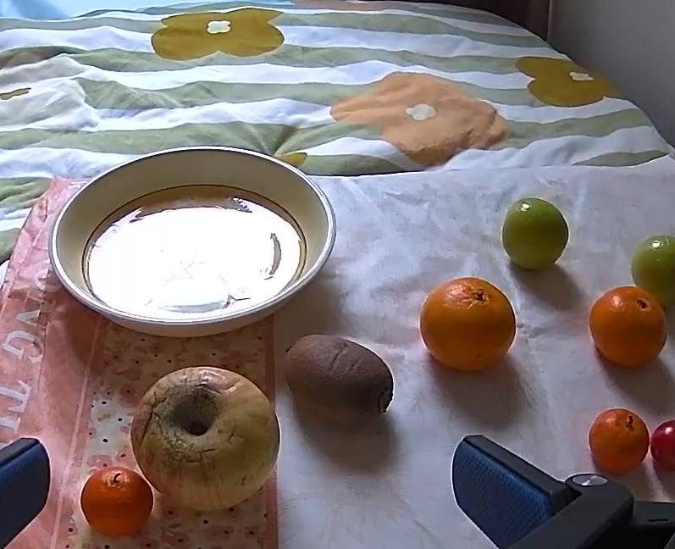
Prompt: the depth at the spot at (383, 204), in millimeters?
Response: Close to 521 millimeters.

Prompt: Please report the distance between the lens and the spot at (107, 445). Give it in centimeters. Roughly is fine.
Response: It's 33 centimeters away.

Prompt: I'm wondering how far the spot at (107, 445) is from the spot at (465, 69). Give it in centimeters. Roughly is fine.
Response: Approximately 108 centimeters.

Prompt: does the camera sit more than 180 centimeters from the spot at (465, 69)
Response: nope

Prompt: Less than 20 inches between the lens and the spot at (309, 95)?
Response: nope

